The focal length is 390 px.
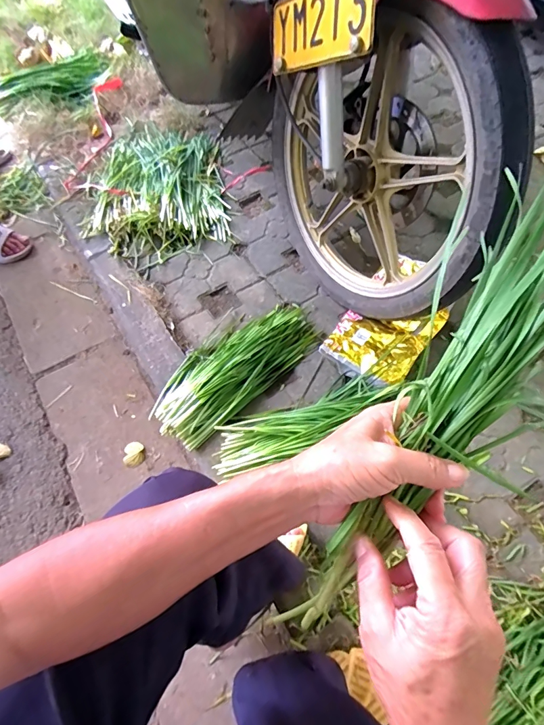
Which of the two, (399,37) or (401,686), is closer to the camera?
(401,686)

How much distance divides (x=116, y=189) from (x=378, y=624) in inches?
46.29

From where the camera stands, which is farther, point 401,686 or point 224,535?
point 224,535

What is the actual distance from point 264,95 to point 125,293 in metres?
0.55

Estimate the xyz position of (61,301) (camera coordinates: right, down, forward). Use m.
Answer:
(-0.571, -0.166, 1.058)

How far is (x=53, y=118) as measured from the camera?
1.24 m

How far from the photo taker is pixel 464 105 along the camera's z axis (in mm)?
522

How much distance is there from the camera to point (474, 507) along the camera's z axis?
0.70 meters

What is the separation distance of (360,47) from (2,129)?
1432 millimetres

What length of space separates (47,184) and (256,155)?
24.83 inches

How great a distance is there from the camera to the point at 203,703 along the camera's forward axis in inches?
25.31

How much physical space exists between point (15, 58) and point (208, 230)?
104.2cm

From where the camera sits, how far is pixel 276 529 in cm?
26.8

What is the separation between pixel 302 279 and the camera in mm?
974

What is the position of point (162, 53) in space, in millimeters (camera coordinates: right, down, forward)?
(-209, -592, 745)

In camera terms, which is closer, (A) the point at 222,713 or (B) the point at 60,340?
(A) the point at 222,713

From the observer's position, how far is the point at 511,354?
253 millimetres

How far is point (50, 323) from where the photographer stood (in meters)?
1.02

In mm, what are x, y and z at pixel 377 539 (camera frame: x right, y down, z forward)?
(75, 125, 275)

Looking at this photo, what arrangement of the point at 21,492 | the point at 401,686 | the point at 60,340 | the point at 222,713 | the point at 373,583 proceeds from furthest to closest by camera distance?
the point at 60,340 → the point at 21,492 → the point at 222,713 → the point at 373,583 → the point at 401,686

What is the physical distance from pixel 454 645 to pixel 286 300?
2.635 feet

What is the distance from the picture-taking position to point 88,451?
862mm

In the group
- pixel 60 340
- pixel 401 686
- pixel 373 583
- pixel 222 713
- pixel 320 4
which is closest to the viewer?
pixel 401 686
